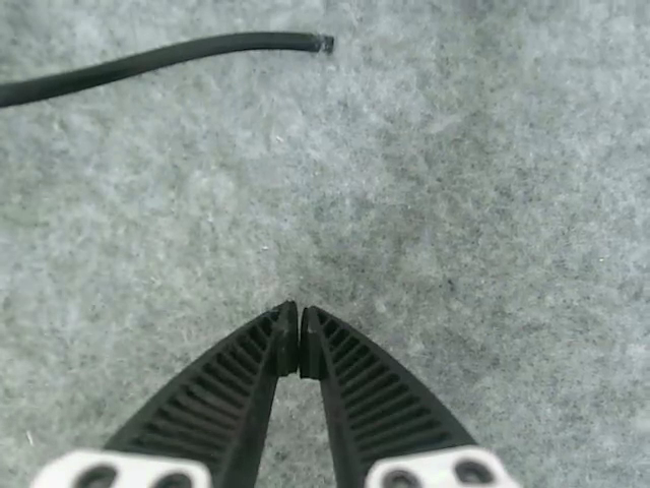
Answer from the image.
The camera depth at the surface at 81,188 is 130 millimetres.
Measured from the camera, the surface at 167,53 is 131 millimetres away.
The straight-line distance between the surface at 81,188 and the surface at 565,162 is 149 millimetres.
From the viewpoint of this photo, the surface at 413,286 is 145 millimetres away.
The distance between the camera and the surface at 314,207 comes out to 139 millimetres.
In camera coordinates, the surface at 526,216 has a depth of 150 millimetres.
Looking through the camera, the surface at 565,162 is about 151 millimetres away.
